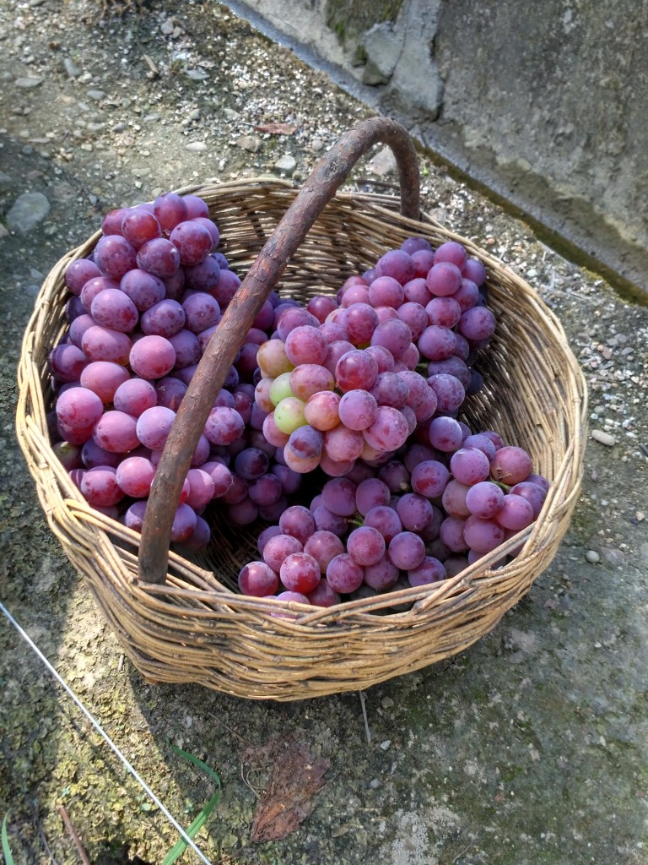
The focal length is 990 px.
<question>Find the depth of point column 639, row 565.</question>
<answer>Around 0.725 m.</answer>
<question>Is point column 187, row 240 more distant from the camera than 0.31 m? Write 1 for yes and 0 for no.</question>
<answer>1</answer>
<question>Seen from the camera, which is farther off, the dry leaf at column 288, row 792 or the basket handle at column 250, row 311?</question>
<answer>The dry leaf.</answer>
